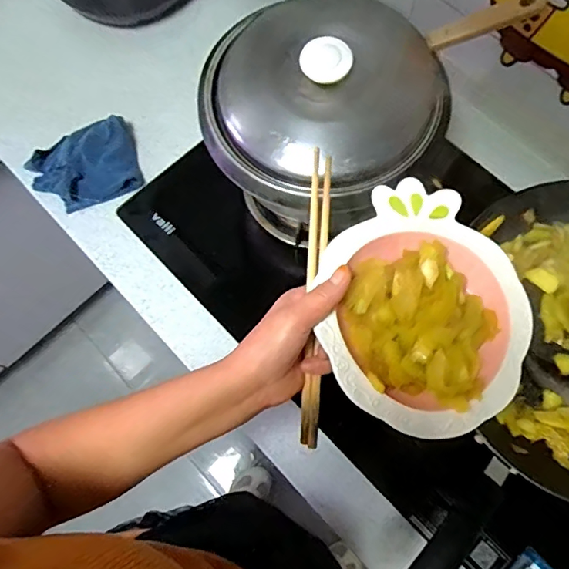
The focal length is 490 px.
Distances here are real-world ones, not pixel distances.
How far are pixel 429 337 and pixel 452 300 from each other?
0.039 metres

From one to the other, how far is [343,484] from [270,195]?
369 mm

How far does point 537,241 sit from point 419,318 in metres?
0.299

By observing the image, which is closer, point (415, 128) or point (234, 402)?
point (234, 402)

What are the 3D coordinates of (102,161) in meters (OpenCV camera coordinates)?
(-0.269, -0.181, 0.723)

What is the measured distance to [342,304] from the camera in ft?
1.311

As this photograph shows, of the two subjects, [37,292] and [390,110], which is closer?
[390,110]

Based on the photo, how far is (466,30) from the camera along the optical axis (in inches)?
21.11

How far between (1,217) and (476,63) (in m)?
0.889

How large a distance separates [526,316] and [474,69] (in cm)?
46.3

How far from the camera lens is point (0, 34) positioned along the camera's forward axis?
0.828 meters

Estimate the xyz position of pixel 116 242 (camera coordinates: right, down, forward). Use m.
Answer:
(-0.243, -0.061, 0.708)

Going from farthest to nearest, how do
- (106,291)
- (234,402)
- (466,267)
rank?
(106,291)
(466,267)
(234,402)

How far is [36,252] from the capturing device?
110.6 cm

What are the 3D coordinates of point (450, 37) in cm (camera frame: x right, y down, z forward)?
(18.4, -27.3, 54.2)

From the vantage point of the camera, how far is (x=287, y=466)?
616mm

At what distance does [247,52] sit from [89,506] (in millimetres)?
485

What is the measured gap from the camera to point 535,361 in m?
0.569

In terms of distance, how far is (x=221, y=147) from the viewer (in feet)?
1.723

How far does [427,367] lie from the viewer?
37.7cm

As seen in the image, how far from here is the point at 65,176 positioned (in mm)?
706

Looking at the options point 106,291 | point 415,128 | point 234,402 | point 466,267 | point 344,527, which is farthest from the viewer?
point 106,291

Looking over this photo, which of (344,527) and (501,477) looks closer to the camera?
(501,477)
